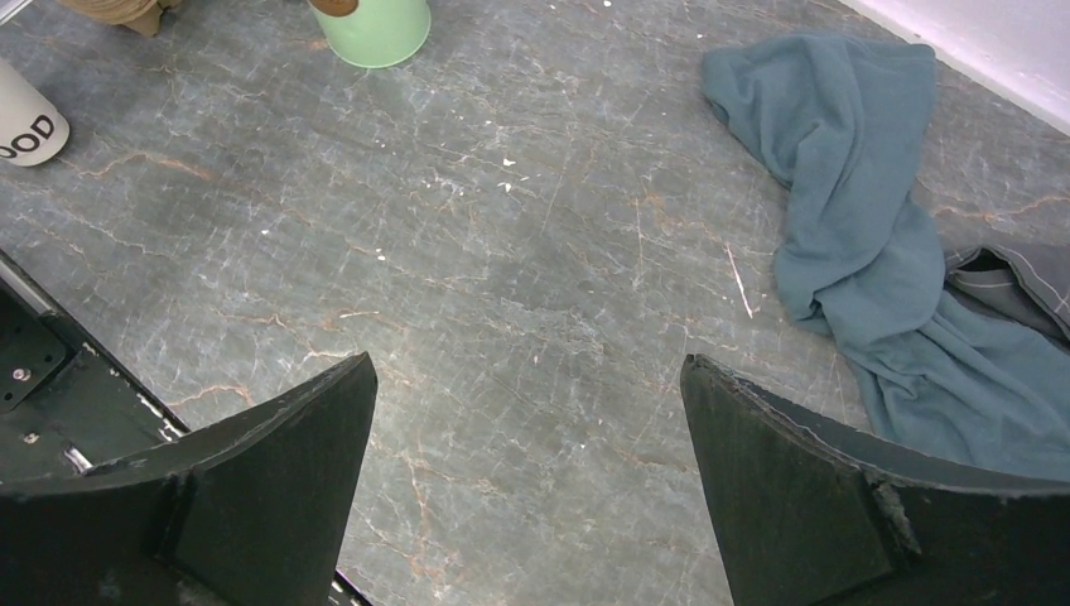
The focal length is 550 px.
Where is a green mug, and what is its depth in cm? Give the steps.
Position in the image: (376, 30)
Edge pixels: (324, 34), (428, 34)
Span in the image = 428 - 324 = 104 px
Real span ≈ 9.5 cm
Distance = focal length × real span / span in the image = 550 × 9.5 / 104 = 50.2 cm
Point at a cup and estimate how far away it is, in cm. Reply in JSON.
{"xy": [34, 129], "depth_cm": 47.9}
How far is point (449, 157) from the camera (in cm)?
50.5
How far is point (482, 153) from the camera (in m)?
0.505
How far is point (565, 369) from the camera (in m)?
0.454
